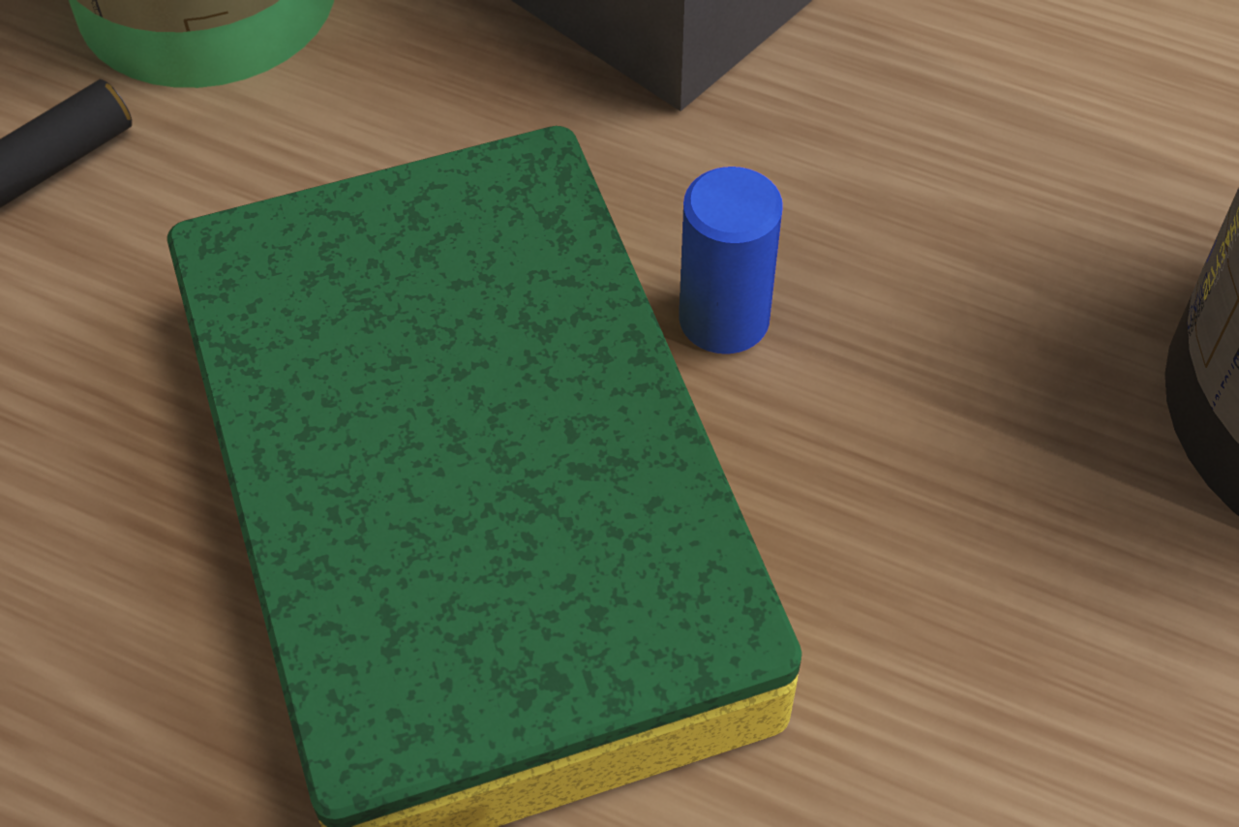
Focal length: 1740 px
Input: What depth does the camera see the sponge @ (475,492) at? Use a full sentence.
Output: The estimated depth of the sponge @ (475,492) from the camera is 26.2 cm.
Input: Let me know the depth of the cylinder @ (729,259). Use a full sentence.
Output: In camera coordinates, the cylinder @ (729,259) has a depth of 28.3 cm.
Input: What's the z-distance of the spot at (318,505) from the camera? Use a full sentence.
Output: Along the camera's viewing axis, the spot at (318,505) is 26.1 cm out.
